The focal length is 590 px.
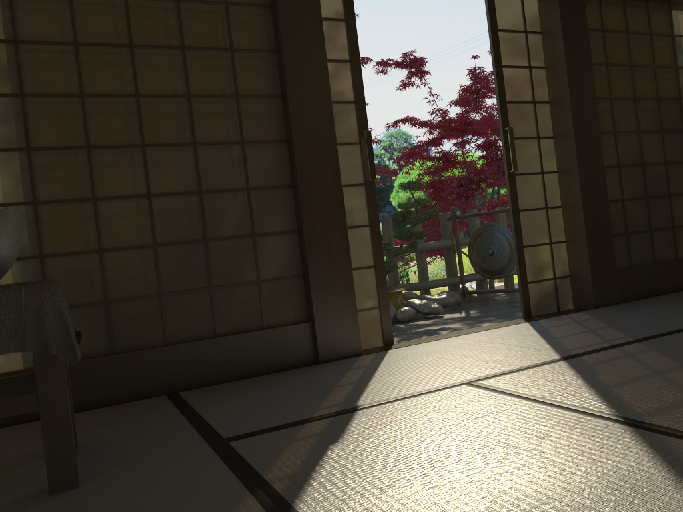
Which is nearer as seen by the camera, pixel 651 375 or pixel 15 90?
pixel 651 375

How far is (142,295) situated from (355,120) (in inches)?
63.5

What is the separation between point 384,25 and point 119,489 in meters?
10.2

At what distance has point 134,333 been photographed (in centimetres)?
289

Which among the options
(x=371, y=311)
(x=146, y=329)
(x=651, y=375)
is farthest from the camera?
(x=371, y=311)

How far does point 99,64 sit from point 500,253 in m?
4.35

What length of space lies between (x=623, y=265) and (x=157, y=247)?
10.7 ft

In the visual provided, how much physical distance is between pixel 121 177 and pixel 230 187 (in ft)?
1.78

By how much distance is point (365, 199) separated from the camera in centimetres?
358

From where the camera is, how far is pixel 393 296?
5692 millimetres

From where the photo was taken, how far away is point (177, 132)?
302cm

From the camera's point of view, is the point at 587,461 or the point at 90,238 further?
the point at 90,238

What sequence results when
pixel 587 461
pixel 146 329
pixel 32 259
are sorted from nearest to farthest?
pixel 587 461, pixel 32 259, pixel 146 329

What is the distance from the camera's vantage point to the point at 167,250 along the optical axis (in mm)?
2973

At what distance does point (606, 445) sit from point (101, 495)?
134 cm

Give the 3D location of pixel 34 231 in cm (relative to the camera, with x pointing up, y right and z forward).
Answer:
(12, -142, 273)

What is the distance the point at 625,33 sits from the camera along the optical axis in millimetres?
4425

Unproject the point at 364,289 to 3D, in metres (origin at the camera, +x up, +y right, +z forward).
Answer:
(-0.20, 0.14, 3.55)

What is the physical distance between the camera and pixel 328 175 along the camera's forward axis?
3260mm

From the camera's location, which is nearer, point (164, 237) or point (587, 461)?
point (587, 461)

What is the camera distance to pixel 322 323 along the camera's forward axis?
3205mm

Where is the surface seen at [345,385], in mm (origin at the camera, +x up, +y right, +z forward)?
(-561, 16, 2572)

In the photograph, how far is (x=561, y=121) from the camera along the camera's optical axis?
4.12 metres
